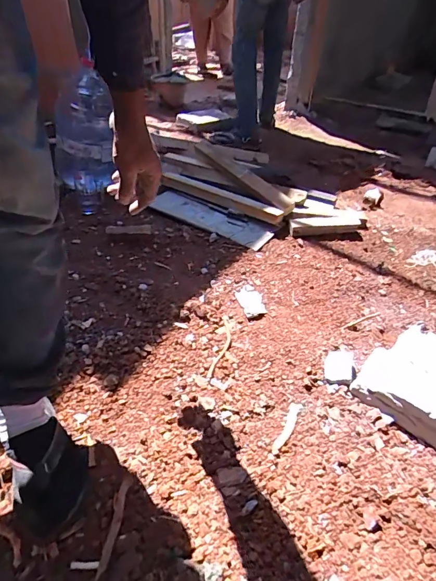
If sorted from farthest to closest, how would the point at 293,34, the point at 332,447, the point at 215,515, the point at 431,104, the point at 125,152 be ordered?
the point at 293,34
the point at 431,104
the point at 332,447
the point at 215,515
the point at 125,152

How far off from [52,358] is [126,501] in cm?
26.9

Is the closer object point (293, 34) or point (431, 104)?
point (431, 104)

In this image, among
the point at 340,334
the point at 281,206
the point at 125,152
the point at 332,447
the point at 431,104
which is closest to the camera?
the point at 125,152

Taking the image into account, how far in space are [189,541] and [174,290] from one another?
23.29 inches

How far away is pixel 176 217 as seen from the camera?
135.2 cm

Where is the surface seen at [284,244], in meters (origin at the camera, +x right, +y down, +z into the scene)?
(0.216, -0.150, 1.266)

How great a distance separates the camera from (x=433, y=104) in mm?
1712

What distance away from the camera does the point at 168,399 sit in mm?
801

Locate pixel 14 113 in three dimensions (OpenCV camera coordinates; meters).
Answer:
(-0.214, -0.186, 0.410)

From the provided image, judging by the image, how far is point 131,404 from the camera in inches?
30.96

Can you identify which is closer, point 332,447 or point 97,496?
point 97,496

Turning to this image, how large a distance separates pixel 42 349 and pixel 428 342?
0.81 meters

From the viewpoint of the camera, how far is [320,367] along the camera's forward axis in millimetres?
857

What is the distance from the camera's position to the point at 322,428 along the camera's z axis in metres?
0.76

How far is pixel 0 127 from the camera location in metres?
0.40

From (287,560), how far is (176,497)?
0.20m

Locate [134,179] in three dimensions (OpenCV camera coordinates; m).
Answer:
(-0.128, -0.170, 0.597)

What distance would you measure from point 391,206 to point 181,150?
0.86 meters

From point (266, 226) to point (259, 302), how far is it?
0.38 m

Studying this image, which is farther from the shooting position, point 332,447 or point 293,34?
point 293,34

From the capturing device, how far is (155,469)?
2.273 ft

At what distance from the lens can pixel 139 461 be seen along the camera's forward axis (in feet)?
2.29
